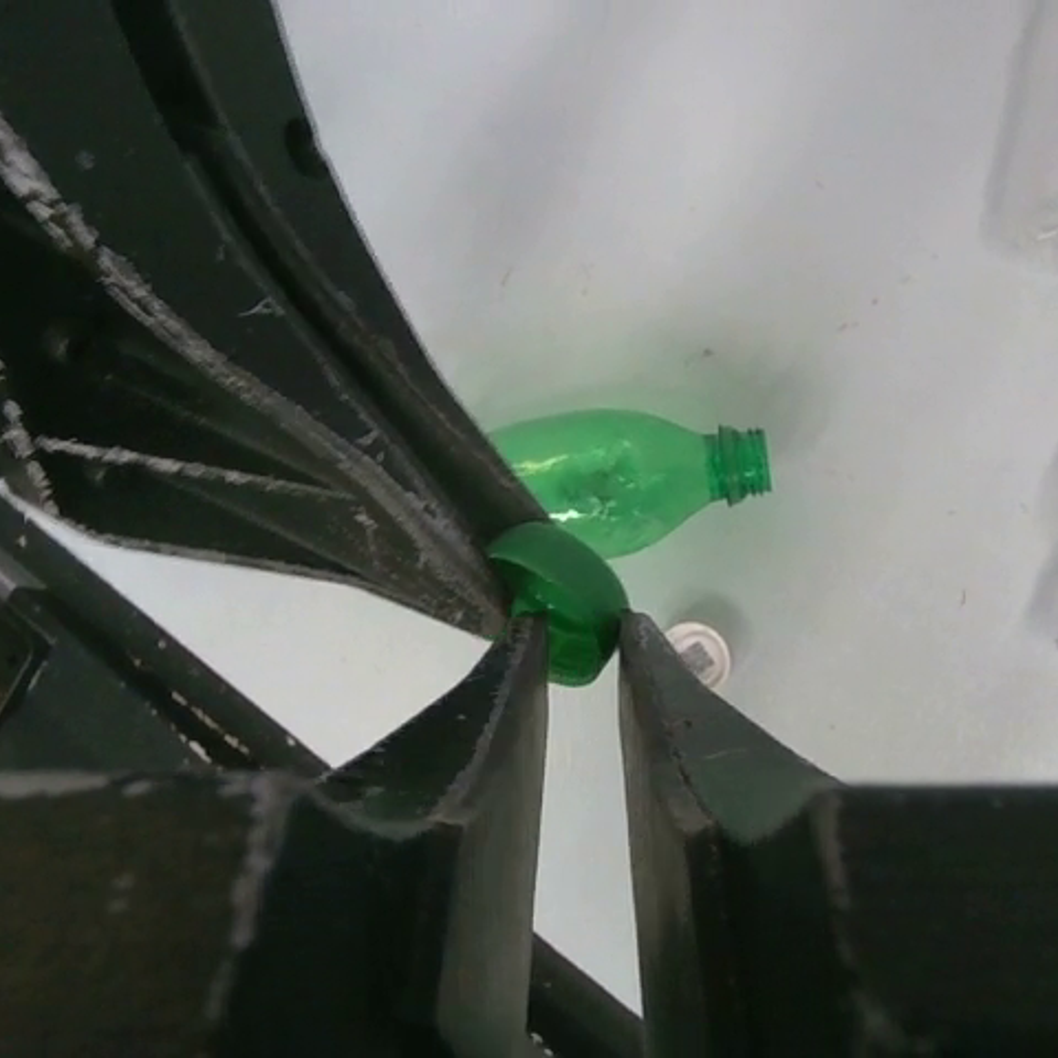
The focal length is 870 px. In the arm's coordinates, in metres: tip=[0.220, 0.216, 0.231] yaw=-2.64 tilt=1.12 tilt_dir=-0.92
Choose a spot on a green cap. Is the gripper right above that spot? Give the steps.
Green cap: pixel (556, 574)
Spot straight below the gripper: (580, 631)
Offset right in the picture ≈ -0.001 m
Offset up in the picture ≈ 0.009 m
Picture right, in the arm's axes = (cos(yaw), sin(yaw)) = (cos(-2.64), sin(-2.64)) = (-0.877, -0.481)
Picture up, in the arm's axes = (-sin(yaw), cos(yaw)) = (0.481, -0.877)
Move = offset right × picture right + offset up × picture up = -0.001 × (-0.877, -0.481) + 0.009 × (0.481, -0.877) = (0.005, -0.007) m
Target = tip + move = (0.220, 0.216) + (0.005, -0.007) = (0.225, 0.209) m
Distance to move = √(0.005² + (-0.007)²) = 0.009 m
Lined up (within 0.02 m)? 0.009 < 0.02, so yes
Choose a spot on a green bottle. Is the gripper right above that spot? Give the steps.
Green bottle: pixel (618, 479)
Spot straight below the gripper: (580, 631)
Offset right in the picture ≈ -0.036 m (measured in the arm's xy plane; from this camera angle, the point appears right of the landing spot)
Offset up in the picture ≈ 0.074 m
Picture right, in the arm's axes = (cos(yaw), sin(yaw)) = (cos(-2.64), sin(-2.64)) = (-0.877, -0.481)
Picture up, in the arm's axes = (-sin(yaw), cos(yaw)) = (0.481, -0.877)
Move = offset right × picture right + offset up × picture up = -0.036 × (-0.877, -0.481) + 0.074 × (0.481, -0.877) = (0.067, -0.048) m
Target = tip + move = (0.220, 0.216) + (0.067, -0.048) = (0.287, 0.168) m
Distance to move = √(0.067² + (-0.048)²) = 0.082 m
Lined up (within 0.02 m)? 0.082 ≥ 0.02, so no
